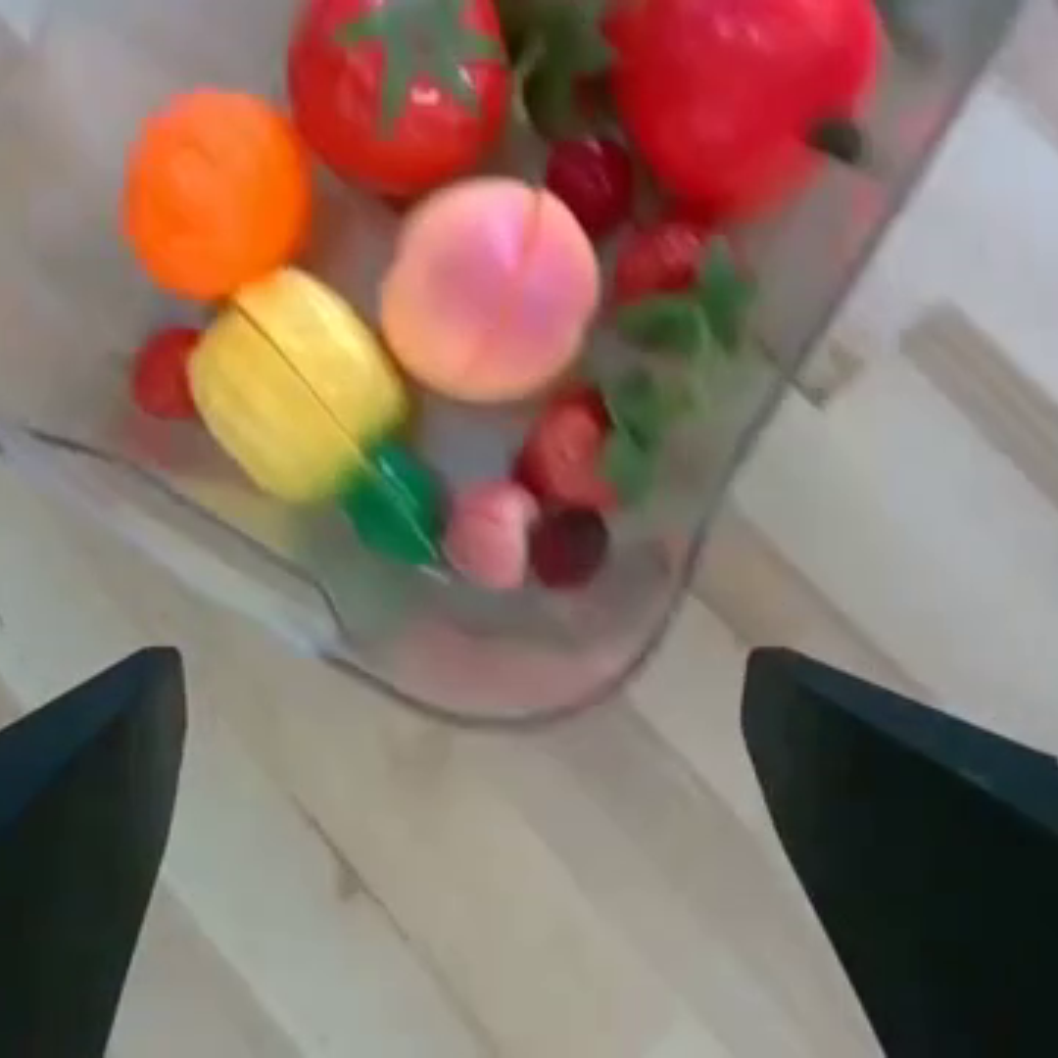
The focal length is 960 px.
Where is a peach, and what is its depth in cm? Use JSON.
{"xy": [495, 277], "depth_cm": 21.9}
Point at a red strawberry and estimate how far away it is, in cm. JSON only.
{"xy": [160, 368], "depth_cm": 25.3}
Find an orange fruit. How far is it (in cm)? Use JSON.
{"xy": [218, 192], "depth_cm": 22.8}
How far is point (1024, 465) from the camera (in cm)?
24.2
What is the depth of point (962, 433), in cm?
24.5
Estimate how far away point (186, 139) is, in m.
0.227
